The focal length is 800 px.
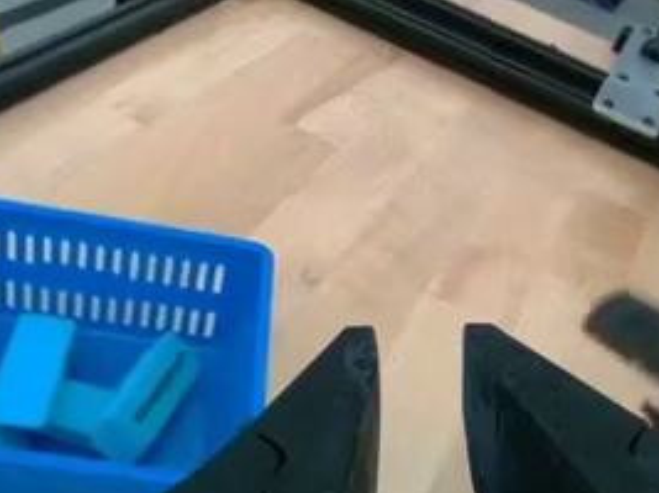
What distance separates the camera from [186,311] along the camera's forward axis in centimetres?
34.9

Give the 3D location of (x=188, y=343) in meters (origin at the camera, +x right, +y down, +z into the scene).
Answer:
(-0.062, 0.043, 0.355)

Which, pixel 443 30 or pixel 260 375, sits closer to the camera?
pixel 260 375

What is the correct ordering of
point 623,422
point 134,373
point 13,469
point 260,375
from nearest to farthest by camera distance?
point 623,422
point 13,469
point 260,375
point 134,373

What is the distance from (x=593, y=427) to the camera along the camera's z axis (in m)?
0.074

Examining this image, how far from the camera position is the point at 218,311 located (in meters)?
0.349

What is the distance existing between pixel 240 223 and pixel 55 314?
116 mm

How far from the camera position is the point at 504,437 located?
0.085 meters

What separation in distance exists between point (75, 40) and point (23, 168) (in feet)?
0.374

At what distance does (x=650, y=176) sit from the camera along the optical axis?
1.836 ft

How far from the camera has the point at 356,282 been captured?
16.35 inches

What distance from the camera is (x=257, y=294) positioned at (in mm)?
318

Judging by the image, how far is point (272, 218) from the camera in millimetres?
438

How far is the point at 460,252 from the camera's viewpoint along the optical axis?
1.486ft

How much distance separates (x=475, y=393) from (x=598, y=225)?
0.435 meters

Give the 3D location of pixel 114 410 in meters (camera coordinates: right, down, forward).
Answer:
(-0.080, 0.061, 0.302)

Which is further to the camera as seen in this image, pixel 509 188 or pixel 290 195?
pixel 509 188

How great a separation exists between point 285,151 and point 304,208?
0.053 metres

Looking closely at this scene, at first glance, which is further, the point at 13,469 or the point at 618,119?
the point at 618,119

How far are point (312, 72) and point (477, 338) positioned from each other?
47.7 cm

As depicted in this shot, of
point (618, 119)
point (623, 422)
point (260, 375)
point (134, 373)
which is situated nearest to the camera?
point (623, 422)

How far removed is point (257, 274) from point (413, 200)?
6.85 inches

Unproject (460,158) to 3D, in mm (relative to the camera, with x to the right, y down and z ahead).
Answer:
(86, -58, 521)
